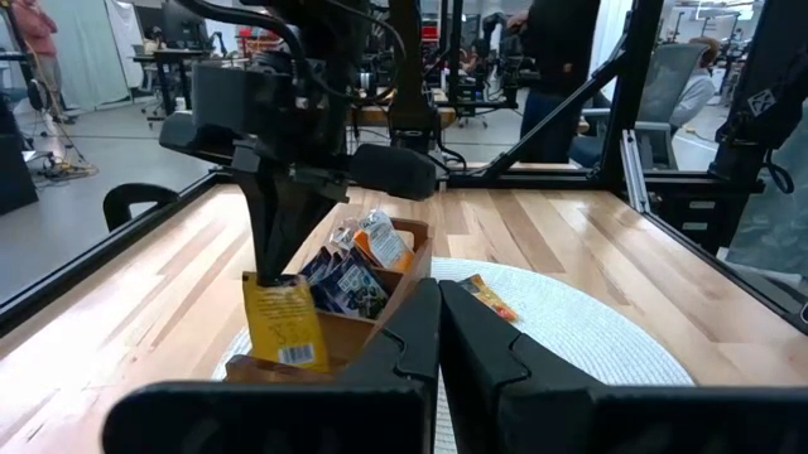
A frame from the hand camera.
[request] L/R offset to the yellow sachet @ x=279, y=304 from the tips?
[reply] Left 9.6 cm.
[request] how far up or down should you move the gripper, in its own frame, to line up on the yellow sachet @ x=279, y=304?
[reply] Down 8.4 cm.
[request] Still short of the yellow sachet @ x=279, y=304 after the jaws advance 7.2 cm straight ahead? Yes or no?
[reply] Yes.
